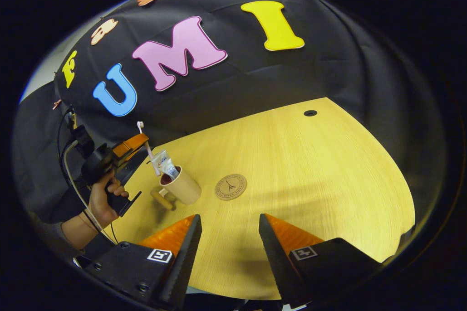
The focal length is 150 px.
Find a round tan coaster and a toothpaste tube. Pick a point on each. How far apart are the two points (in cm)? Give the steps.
Round tan coaster: at (231, 186), depth ~ 34.7 cm
Toothpaste tube: at (162, 160), depth ~ 33.7 cm
Difference across the image ~ 18.4 cm
Depth difference = 34.7 - 33.7 = 1.0 cm
Distance = sqrt(difference across the image**2 + depth difference**2) = sqrt(18.4**2 + 1.0**2) = 18.4 cm
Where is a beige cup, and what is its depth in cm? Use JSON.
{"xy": [182, 186], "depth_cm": 33.3}
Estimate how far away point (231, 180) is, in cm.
36.3
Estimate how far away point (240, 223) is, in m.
0.250
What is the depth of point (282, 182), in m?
0.288
